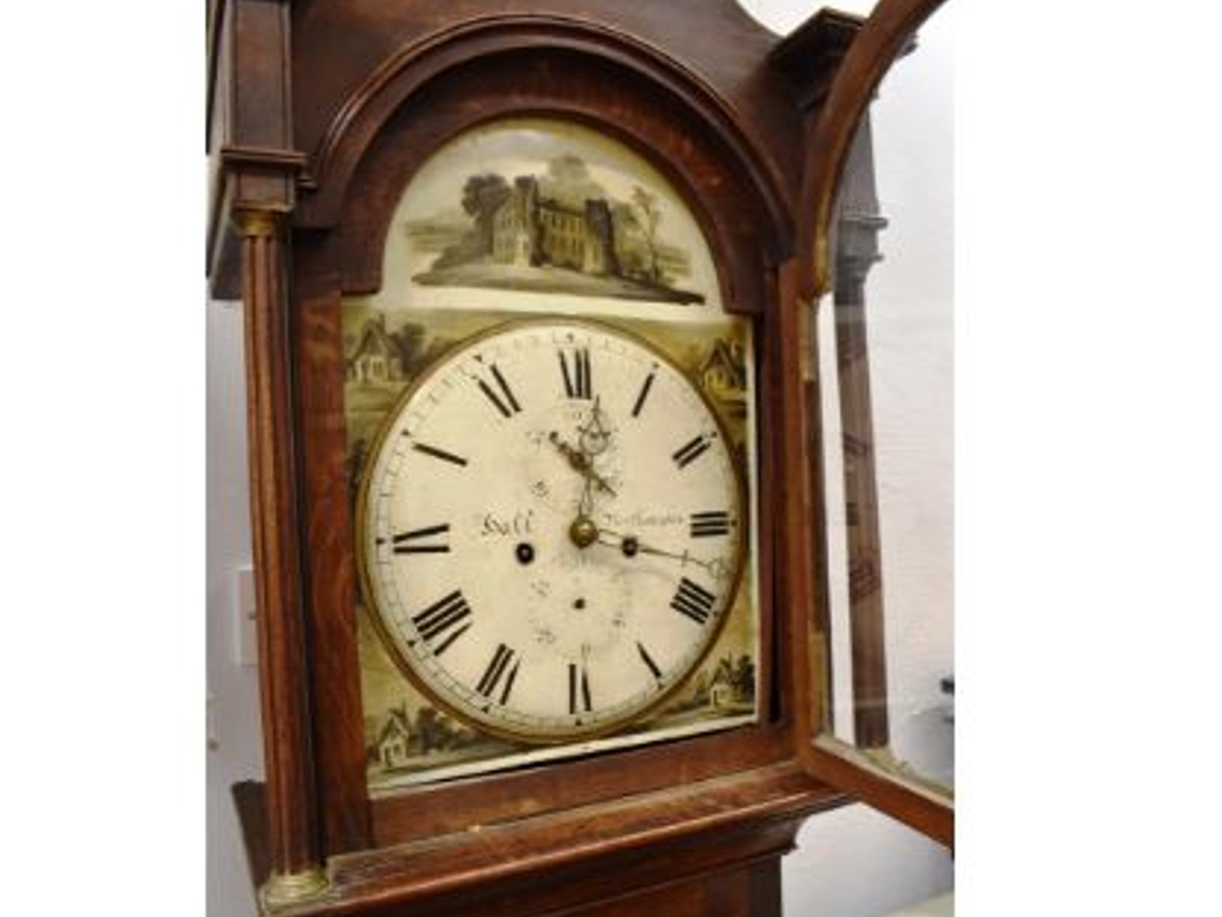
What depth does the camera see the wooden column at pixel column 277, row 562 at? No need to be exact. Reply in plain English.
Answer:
It's about 784 mm away.
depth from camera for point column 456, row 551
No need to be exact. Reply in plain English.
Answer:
The depth is 862 mm.
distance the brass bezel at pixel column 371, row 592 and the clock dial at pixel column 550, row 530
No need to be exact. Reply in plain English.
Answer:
About 143 mm, straight-line.
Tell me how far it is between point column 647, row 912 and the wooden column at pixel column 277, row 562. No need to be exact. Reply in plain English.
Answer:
I get 426 mm.
